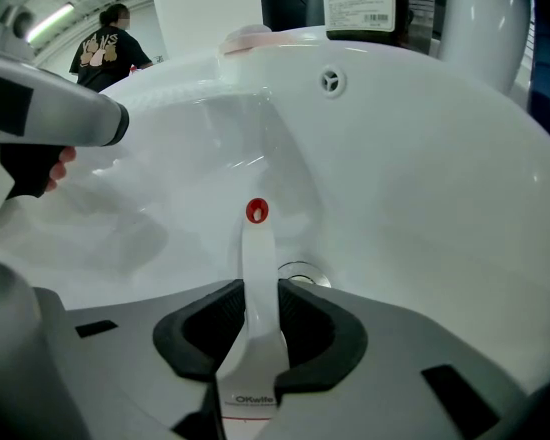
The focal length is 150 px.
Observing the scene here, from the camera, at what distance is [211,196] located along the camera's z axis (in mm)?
158

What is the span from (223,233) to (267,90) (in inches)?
6.78

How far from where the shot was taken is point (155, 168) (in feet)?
0.43

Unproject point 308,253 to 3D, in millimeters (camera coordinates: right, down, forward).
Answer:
(32, 33, 144)

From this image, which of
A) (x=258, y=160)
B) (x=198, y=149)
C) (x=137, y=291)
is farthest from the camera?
(x=258, y=160)

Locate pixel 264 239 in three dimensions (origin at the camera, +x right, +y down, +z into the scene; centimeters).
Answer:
(-0.8, 1.5, 11.4)

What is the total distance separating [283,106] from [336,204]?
0.387ft

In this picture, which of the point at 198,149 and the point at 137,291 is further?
the point at 198,149

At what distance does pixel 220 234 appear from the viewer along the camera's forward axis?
0.14m

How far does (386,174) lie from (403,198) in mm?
20

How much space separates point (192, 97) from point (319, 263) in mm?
231

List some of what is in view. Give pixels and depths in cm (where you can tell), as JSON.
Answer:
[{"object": "drain", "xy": [298, 276]}, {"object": "squeegee", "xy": [258, 253], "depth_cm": 10.9}]

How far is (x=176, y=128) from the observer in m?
0.13

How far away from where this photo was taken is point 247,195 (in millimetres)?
164

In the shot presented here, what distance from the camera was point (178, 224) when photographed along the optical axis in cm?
14.1

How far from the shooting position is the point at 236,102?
0.465 feet

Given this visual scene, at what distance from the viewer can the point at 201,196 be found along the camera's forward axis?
0.509 feet

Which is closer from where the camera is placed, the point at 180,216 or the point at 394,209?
the point at 394,209
